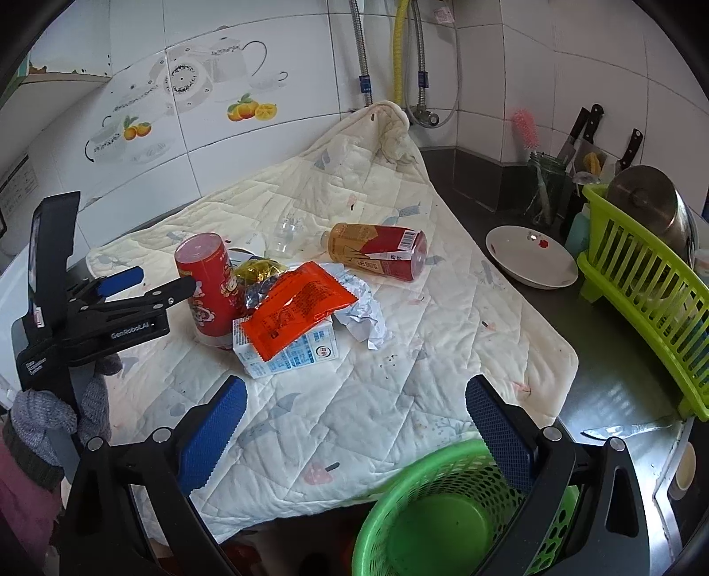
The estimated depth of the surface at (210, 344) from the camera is 30.8cm.
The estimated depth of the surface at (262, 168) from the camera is 49.9cm.
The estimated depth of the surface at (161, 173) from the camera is 40.9cm.
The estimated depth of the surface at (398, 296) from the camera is 37.7cm.
